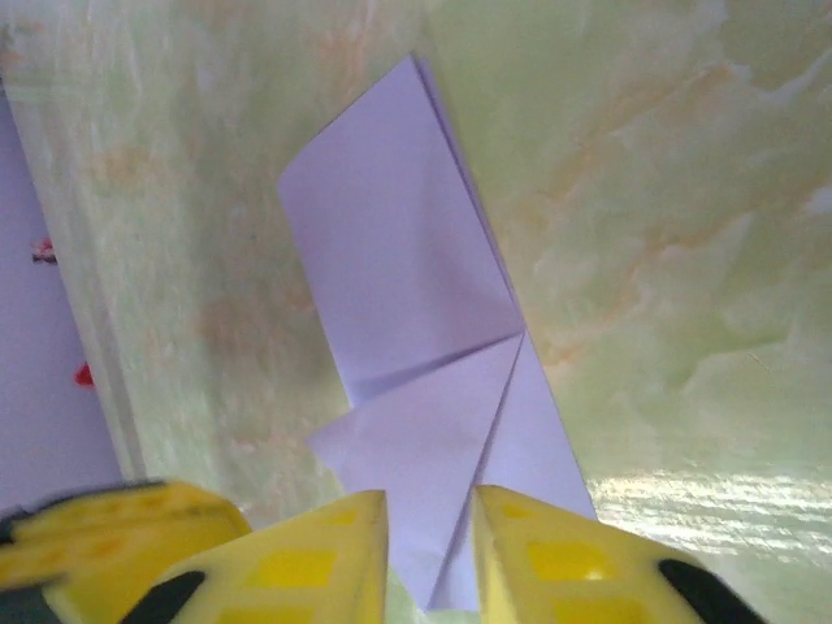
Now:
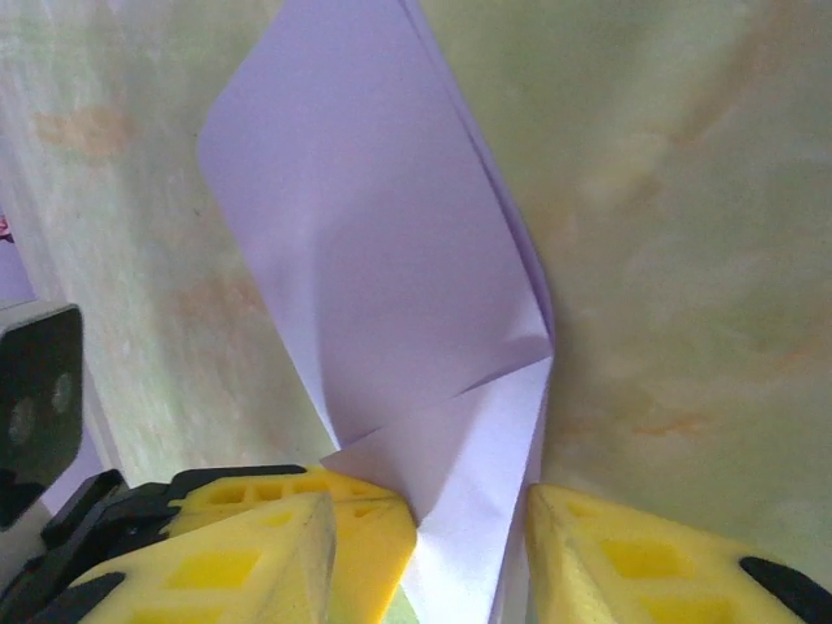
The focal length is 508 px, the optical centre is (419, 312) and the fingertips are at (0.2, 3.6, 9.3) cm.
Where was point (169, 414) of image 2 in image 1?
[205, 403]
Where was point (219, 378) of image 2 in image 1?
[258, 366]
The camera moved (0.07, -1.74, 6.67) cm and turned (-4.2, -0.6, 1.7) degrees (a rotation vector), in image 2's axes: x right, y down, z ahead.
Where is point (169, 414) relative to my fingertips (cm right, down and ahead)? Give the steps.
In image 1: (205, 403)
Lens distortion: small
Without the rotation = (205, 403) rotated by (4.2, 0.6, -1.7) degrees = (216, 371)
Disparity in x = 216 - 169 = 47 px
Pixels from centre = 216 - 419 = -203 px
Depth = (focal length * move right - pixels from centre * move ahead) / disparity = (508 * 0.07 - (-203) * 6.67) / 47 = (35.56 - (-1354.01)) / 47 = 1389.57 / 47 = 29.6 cm
Right of the camera = (x - centre x) * depth / focal length = (169 - 419) * 29.6 / 508 = -14.6 cm
Down from the camera = (y - centre y) * depth / focal length = (414 - 312) * 29.6 / 508 = 5.9 cm
From the fingertips = (right, down, depth) - fingertips = (-14.6, 5.9, 29.6) - (0.2, 3.6, 9.3) = (-14.8, 2.3, 20.3) cm
Is that point where the fingertips would close? no
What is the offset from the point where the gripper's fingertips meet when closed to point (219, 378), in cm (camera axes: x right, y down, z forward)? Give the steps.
In image 1: (258, 366)
Lens distortion: small
Without the rotation = (258, 366) rotated by (4.2, 0.6, -1.7) degrees = (266, 333)
Disparity in x = 266 - 219 = 47 px
Pixels from centre = 266 - 419 = -153 px
Depth = (focal length * move right - pixels from centre * move ahead) / disparity = (508 * 0.07 - (-153) * 6.67) / 47 = (35.56 - (-1020.51)) / 47 = 1056.07 / 47 = 22.5 cm
Right of the camera = (x - centre x) * depth / focal length = (219 - 419) * 22.5 / 508 = -8.9 cm
Down from the camera = (y - centre y) * depth / focal length = (378 - 312) * 22.5 / 508 = 2.9 cm
From the fingertips = (right, down, depth) - fingertips = (-8.9, 2.9, 22.5) - (0.2, 3.6, 9.3) = (-9.1, -0.7, 13.2) cm
Is that point where the fingertips would close? no
